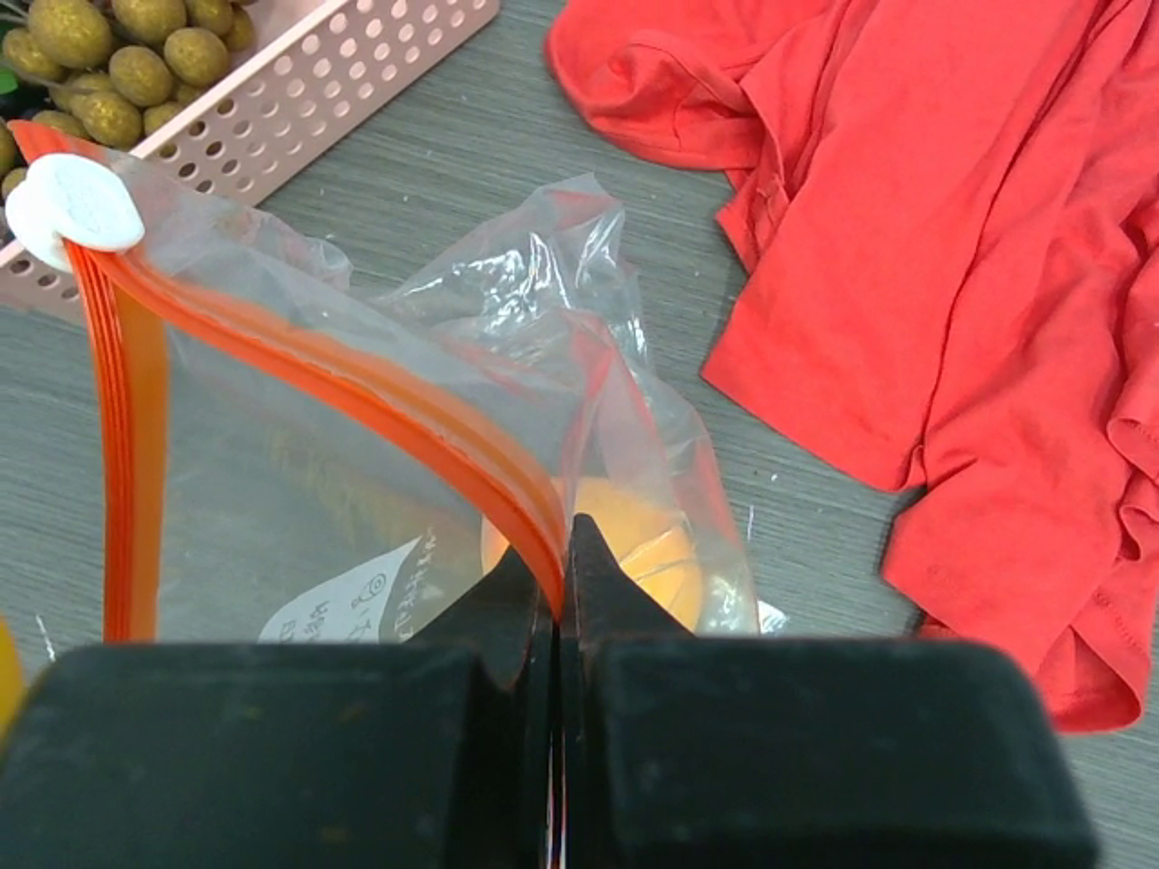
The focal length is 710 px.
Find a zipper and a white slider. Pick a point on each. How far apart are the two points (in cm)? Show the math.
Zipper: pixel (421, 417), depth ≈ 9.6 cm
White slider: pixel (69, 198), depth ≈ 10.0 cm
Gap across the image ≈ 6.0 cm
Depth gap = 10.0 − 9.6 = 0.4 cm
Distance = √(gap across the image² + depth gap²) = √(6.0² + 0.4²) = 6.0 cm
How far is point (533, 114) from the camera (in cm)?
36.8
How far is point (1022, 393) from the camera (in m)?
0.318
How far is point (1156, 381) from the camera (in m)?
0.309
